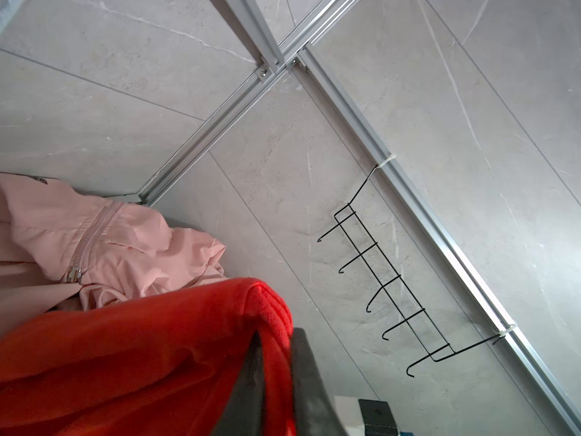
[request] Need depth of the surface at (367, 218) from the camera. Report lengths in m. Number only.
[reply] 0.522
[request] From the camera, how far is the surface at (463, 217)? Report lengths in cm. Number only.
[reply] 48.8
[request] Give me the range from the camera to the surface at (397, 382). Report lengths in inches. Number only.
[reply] 22.2
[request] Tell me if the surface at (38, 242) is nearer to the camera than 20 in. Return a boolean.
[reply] true
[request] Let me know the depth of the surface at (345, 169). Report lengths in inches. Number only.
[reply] 20.3
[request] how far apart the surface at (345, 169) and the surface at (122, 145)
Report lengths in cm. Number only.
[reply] 41.9
